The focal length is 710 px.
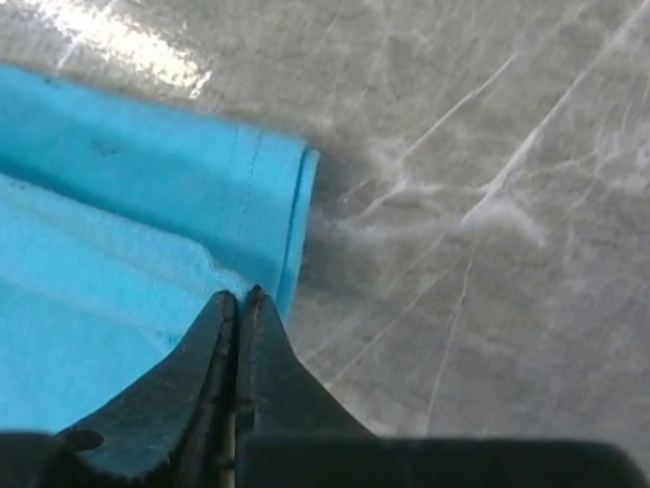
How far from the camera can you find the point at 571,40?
200 mm

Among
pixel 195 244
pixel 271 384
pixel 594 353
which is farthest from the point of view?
pixel 594 353

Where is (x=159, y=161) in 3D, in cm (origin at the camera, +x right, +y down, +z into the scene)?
(-4.8, -2.4, 20.1)

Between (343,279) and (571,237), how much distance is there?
65 millimetres

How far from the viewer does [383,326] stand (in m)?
0.211

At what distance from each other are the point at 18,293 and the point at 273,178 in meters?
0.086

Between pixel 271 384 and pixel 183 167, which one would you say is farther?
pixel 183 167

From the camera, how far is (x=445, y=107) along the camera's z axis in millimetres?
203

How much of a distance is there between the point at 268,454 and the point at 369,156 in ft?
0.576

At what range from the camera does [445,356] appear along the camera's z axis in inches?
8.32

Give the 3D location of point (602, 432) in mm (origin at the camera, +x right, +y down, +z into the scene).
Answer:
(80, 54, 213)

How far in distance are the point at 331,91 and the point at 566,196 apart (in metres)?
0.072

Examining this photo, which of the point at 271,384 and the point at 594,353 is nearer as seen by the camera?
the point at 271,384

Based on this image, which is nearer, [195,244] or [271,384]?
[271,384]

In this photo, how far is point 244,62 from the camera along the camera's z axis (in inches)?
7.97

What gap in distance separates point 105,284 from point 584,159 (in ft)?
0.454

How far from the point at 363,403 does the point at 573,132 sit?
0.098m

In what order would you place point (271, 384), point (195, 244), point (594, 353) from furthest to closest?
point (594, 353) → point (195, 244) → point (271, 384)

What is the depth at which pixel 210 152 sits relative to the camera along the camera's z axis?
0.200 m

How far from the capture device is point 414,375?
8.36 inches

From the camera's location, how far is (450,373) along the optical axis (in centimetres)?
21.2

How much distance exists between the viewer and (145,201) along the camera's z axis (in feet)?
0.663

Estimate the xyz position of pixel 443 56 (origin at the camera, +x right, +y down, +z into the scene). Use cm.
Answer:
(3.3, -5.3, 20.1)
